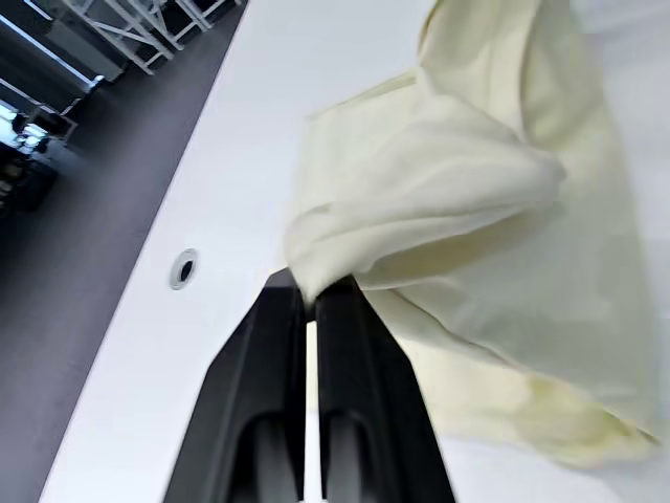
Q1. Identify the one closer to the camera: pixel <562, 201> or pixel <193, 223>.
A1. pixel <562, 201>

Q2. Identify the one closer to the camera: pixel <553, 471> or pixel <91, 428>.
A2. pixel <553, 471>

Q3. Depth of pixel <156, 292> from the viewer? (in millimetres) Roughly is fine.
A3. 418 millimetres

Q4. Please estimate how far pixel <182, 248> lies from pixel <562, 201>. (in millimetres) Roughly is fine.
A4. 421 millimetres

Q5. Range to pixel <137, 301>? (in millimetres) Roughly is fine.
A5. 431 millimetres

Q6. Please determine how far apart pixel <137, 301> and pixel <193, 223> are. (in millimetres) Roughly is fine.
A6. 128 millimetres

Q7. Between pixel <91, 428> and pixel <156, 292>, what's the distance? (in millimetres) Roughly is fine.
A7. 166 millimetres

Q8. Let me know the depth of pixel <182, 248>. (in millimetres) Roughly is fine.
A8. 433 millimetres

